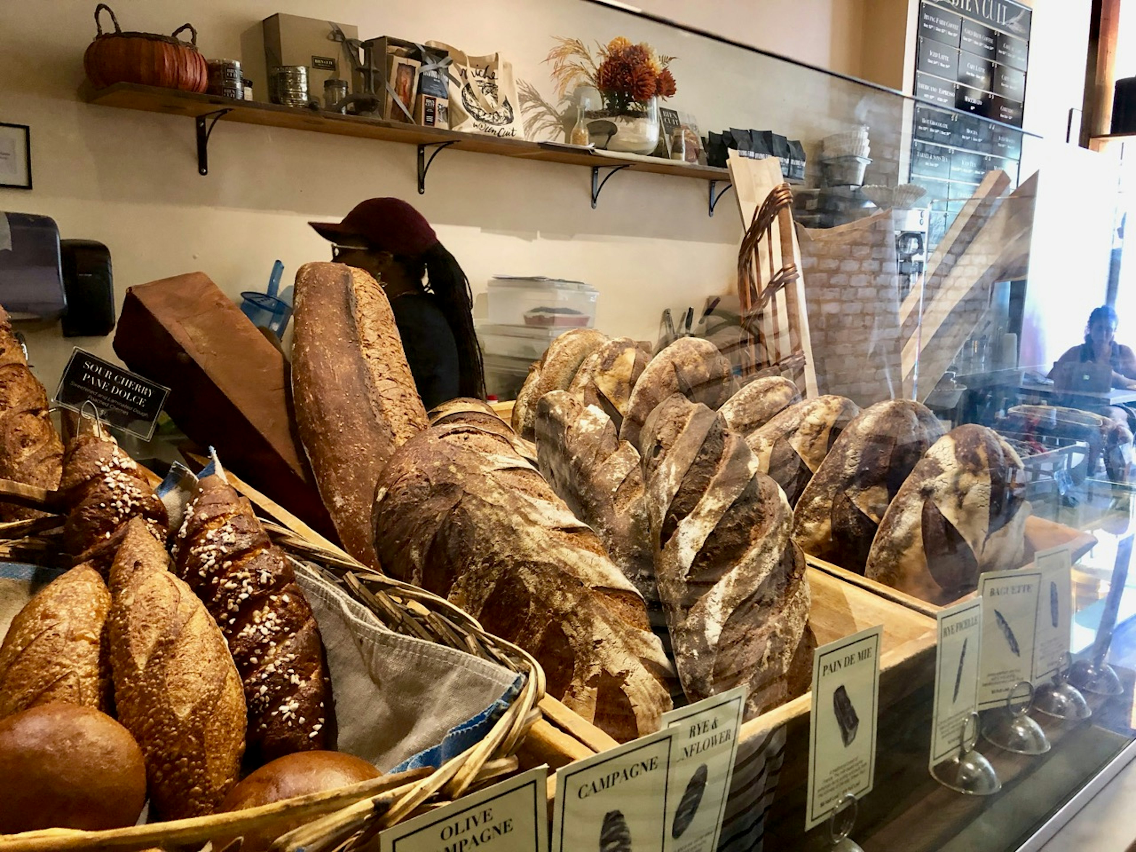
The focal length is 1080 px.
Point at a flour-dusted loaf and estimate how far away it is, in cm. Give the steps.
Position in the image: (724, 560)
Endpoints: (676, 394), (767, 708)
Size in pixels = √((767 - 676)² + (708 - 394)²) = 327 px
Real size ≈ 28.4 cm
Distance = focal length × real size / size in pixels = 1080 × 28.4 / 327 = 93.8 cm
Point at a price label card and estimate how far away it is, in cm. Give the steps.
Position in the image: (843, 721)
Endpoints: (823, 821), (861, 631)
Size in pixels = √((861 - 823)² + (821 - 631)²) = 194 px
Real size ≈ 15.0 cm
Distance = focal length × real size / size in pixels = 1080 × 15.0 / 194 = 83.5 cm
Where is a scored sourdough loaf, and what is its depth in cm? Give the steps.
Position in the image: (521, 570)
Endpoints: (401, 448), (660, 723)
Size in pixels = √((660 - 401)² + (723 - 448)²) = 378 px
Real size ≈ 32.7 cm
Distance = focal length × real size / size in pixels = 1080 × 32.7 / 378 = 93.4 cm
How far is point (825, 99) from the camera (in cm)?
98.8
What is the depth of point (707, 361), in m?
1.05
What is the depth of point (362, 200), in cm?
134.2
